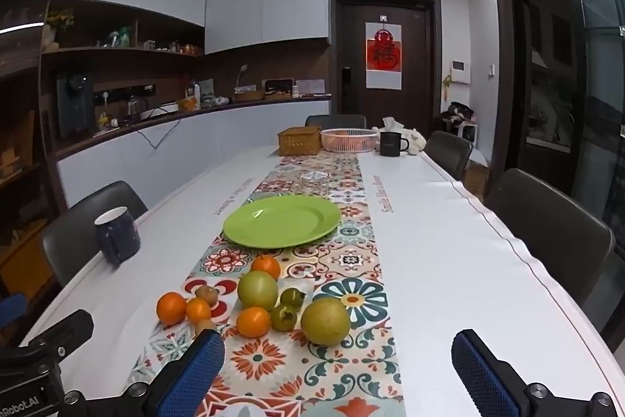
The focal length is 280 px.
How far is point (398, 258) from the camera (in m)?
0.418
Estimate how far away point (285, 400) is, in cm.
21.9
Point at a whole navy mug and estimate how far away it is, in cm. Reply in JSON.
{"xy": [118, 238], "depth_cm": 39.2}
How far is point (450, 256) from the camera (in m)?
0.423
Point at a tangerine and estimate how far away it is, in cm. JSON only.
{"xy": [171, 305], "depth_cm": 27.7}
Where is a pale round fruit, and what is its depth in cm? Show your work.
Location: (325, 323)
Endpoints: (308, 339), (343, 304)
Size in the image = sqrt((343 - 308)^2 + (339 - 304)^2) = 49 px
Physical size: about 4.8 cm
Depth = focal length * physical size / size in the image = 280 * 4.8 / 49 = 27.4 cm
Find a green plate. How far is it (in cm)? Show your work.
Location: (285, 220)
Endpoints: (223, 230), (340, 213)
Size in the image = sqrt((340 - 223)^2 + (230 - 213)^2) = 118 px
Physical size: about 21.8 cm
Depth = focal length * physical size / size in the image = 280 * 21.8 / 118 = 51.7 cm
